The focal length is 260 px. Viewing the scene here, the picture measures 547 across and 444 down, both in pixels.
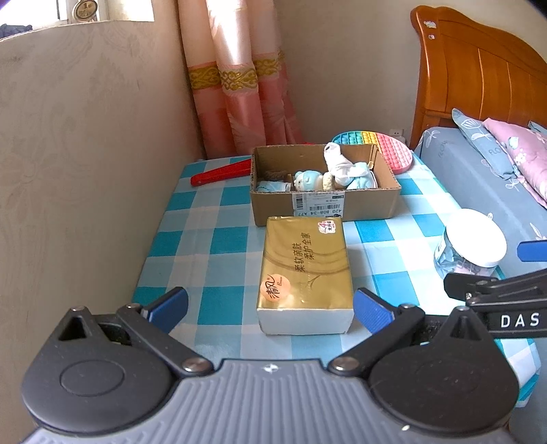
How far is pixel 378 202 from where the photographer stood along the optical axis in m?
0.35

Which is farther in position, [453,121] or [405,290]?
[453,121]

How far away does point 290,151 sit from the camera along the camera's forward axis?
439 millimetres

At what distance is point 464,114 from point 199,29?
1163 mm

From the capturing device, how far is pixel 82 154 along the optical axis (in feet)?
0.74

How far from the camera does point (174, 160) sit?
50.9 cm

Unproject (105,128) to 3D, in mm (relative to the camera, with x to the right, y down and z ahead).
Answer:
(-216, -132, 263)

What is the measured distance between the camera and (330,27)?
0.83m

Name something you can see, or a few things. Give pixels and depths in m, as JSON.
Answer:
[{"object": "table", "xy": [191, 218], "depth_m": 0.427}, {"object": "gold tissue pack", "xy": [304, 273], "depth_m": 0.250}, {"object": "cardboard box", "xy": [325, 204], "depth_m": 0.358}]

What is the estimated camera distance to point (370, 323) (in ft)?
0.37

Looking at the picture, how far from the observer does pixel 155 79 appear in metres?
0.39

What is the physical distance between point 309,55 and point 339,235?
39.78 inches

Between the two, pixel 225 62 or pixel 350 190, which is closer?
pixel 350 190

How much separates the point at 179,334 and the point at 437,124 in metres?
1.25

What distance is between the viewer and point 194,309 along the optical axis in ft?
0.98

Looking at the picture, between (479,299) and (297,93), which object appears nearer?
(479,299)

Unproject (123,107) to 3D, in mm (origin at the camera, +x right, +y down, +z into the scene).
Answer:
(-217, -181, 300)

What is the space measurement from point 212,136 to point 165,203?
0.30 m
